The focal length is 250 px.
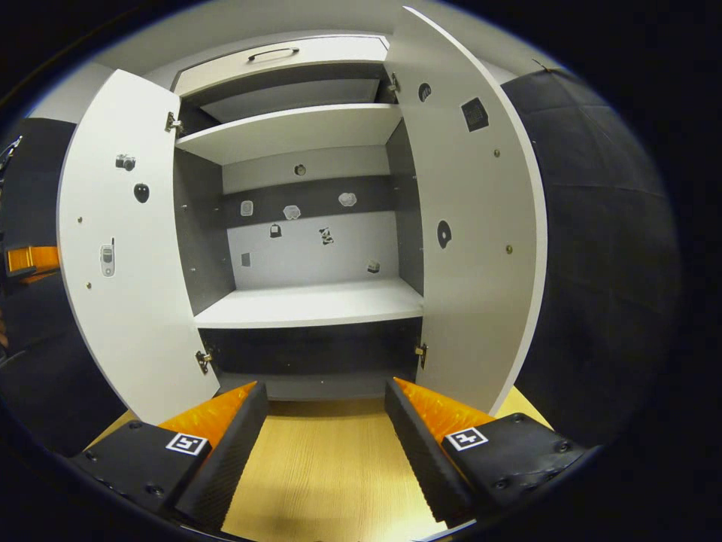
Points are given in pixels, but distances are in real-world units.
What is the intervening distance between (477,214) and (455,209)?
0.133 feet

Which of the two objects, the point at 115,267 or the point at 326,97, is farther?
the point at 326,97

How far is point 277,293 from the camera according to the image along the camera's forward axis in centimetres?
48.1

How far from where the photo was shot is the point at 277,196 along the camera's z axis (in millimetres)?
498

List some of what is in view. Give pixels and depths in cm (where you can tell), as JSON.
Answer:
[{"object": "wooden table", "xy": [320, 482]}, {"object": "shoe cabinet", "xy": [305, 301], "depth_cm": 42.7}]

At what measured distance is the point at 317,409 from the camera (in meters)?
0.411

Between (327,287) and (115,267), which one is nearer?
(115,267)

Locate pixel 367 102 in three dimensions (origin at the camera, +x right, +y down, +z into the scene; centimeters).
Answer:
(4.1, -50.3, 49.0)

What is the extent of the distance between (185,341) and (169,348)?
0.042 meters

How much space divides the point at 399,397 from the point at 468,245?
17.8cm

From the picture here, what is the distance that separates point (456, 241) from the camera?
25.4 cm

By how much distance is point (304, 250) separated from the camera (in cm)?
52.9

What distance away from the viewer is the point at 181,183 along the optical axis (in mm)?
317

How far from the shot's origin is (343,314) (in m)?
0.364

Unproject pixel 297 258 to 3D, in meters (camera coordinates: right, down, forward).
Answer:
(-0.143, -0.032, 0.530)

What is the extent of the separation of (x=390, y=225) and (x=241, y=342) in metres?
0.477

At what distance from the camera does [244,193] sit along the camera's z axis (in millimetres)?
486
